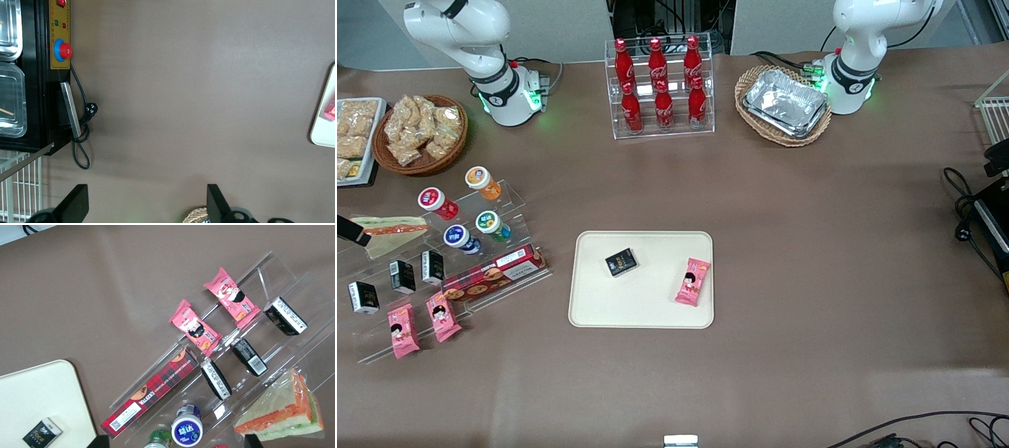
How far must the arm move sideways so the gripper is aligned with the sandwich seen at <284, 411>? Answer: 13.7 cm to the right
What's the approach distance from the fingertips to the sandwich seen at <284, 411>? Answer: 16.7 cm
